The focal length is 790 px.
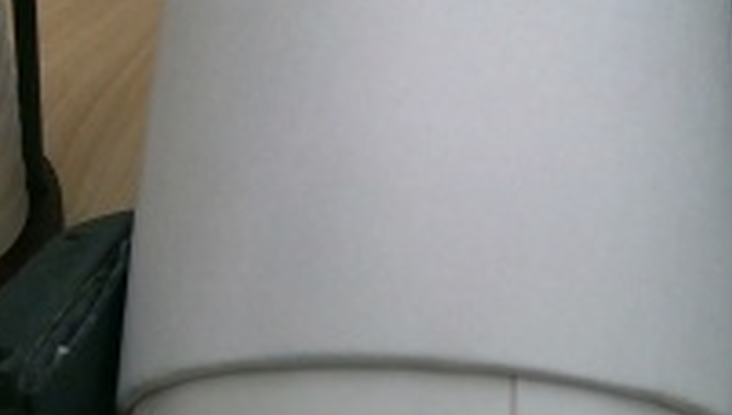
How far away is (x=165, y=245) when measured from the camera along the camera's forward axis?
0.238 ft

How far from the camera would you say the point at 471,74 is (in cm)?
6.6

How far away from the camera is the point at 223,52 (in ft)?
0.243

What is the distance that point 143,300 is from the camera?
2.89 inches

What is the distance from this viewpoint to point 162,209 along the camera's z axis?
0.074 metres

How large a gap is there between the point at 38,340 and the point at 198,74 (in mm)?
28

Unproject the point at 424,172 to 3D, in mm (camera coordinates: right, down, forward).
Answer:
(5, -3, 64)

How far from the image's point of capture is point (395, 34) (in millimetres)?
67

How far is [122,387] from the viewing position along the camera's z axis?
0.240 ft

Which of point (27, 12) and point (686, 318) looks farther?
point (27, 12)

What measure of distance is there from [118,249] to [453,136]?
4.3 centimetres

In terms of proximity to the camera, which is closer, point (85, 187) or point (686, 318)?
point (686, 318)

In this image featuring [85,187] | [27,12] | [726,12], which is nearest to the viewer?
[726,12]

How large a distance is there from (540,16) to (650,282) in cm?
2.4

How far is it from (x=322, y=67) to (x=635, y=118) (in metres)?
0.027

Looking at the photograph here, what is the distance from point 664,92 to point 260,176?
0.121 feet

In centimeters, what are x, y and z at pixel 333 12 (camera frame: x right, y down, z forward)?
(-0.3, -1.7, 6.9)

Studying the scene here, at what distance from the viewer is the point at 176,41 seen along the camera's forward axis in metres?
0.080

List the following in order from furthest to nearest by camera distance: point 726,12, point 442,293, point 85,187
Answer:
point 85,187, point 726,12, point 442,293

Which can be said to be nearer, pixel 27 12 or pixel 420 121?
pixel 420 121

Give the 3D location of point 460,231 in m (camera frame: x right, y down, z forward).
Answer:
(0.007, 0.002, 0.063)

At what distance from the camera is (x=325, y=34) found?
0.069m

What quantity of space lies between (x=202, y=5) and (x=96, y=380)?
0.039 meters
